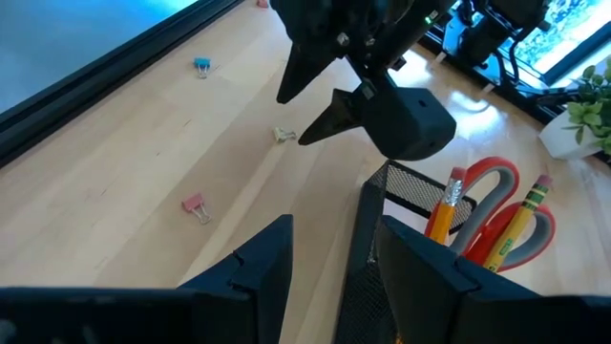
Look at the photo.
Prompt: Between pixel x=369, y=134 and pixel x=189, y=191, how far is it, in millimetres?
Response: 154 mm.

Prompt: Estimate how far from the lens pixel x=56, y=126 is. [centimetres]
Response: 23.9 cm.

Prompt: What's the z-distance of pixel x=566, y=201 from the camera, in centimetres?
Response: 47.1 cm.

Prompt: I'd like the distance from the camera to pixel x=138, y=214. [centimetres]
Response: 23.1 cm.

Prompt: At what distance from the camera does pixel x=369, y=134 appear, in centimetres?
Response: 20.1 cm.

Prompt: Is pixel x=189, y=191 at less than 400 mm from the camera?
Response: Yes.

